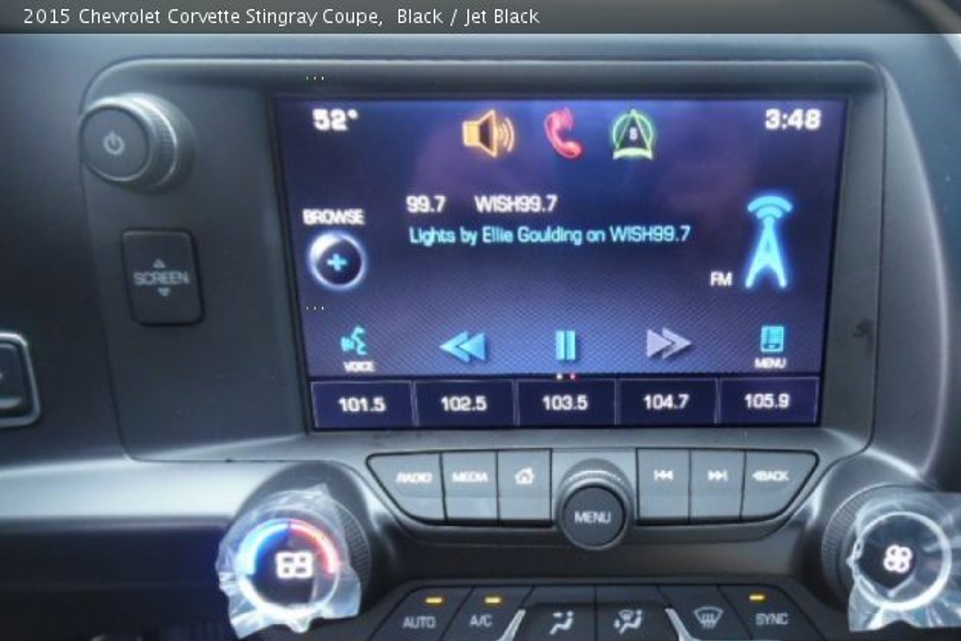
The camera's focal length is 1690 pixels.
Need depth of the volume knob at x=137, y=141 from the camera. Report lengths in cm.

roughly 51.9 cm

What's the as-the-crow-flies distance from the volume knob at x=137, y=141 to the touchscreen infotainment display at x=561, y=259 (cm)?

roughly 13.6 cm

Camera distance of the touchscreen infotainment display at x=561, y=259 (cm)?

roughly 54.4 cm

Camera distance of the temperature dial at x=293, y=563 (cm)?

roughly 53.4 cm

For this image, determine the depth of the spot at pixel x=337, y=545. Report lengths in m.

roughly 0.536 m

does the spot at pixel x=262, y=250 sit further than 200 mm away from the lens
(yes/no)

yes

